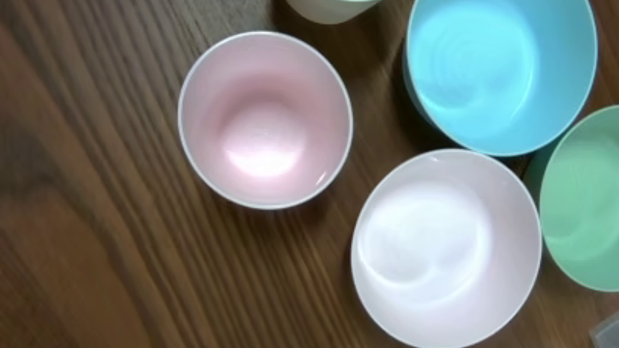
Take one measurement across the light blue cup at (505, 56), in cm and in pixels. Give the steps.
Physical size ~ 11.4 cm
Opposite edges: (406, 56), (596, 56)
Apparent size = 596 - 406 = 190 px
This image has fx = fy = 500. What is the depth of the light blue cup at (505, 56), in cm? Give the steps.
Depth = focal length * physical size / apparent size = 500 * 11.4 / 190 = 30.0 cm
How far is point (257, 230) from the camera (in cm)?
30.5
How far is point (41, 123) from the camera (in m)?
0.27
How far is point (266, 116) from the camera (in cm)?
29.5
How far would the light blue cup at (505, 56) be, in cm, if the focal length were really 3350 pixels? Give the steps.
Depth = focal length * physical size / apparent size = 3350 * 11.4 / 190 = 201.0 cm
